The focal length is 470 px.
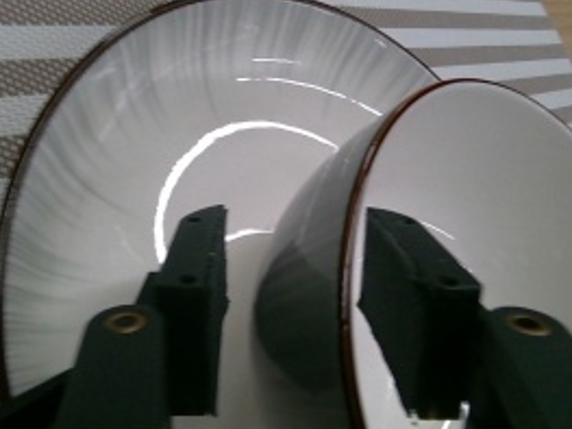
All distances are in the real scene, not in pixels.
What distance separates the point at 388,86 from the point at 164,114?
8.6cm

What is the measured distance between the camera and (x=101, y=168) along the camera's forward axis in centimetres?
11.5

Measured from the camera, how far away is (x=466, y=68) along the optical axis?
0.257 meters

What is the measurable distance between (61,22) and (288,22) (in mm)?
69

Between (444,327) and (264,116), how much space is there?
0.334ft

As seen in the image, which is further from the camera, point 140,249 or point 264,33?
point 264,33

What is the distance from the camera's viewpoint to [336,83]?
0.171 metres

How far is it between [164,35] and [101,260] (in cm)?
6.0

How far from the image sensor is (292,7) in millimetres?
148

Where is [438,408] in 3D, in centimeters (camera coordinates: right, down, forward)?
(2.4, 3.1, 7.6)

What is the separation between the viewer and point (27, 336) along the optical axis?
8.6 cm

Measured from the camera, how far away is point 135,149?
0.124m

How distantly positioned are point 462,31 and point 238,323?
0.729 ft

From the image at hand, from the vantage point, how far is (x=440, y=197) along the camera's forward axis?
0.545 feet

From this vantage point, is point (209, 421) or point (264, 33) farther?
point (264, 33)

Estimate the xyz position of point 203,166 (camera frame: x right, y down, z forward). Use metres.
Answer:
(-0.025, -0.014, 0.140)

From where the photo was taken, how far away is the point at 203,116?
0.141 metres

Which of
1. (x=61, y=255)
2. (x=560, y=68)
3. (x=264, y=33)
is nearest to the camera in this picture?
(x=61, y=255)

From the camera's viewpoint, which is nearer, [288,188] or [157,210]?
[157,210]

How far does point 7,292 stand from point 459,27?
0.264 m

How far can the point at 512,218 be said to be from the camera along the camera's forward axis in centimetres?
17.2

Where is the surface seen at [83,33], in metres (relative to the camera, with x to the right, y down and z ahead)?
(-0.061, -0.055, 0.140)

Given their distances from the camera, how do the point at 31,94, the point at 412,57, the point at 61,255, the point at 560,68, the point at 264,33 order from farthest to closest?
1. the point at 560,68
2. the point at 412,57
3. the point at 264,33
4. the point at 31,94
5. the point at 61,255
